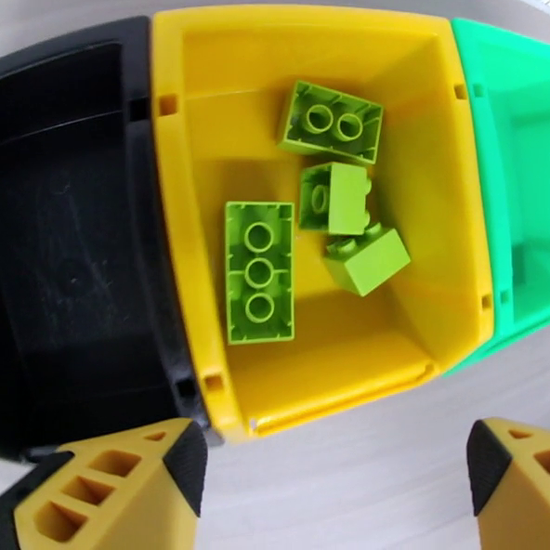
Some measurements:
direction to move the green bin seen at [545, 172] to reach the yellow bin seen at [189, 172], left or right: left
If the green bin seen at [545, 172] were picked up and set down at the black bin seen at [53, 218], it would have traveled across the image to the left.
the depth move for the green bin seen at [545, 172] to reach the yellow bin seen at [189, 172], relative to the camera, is closer
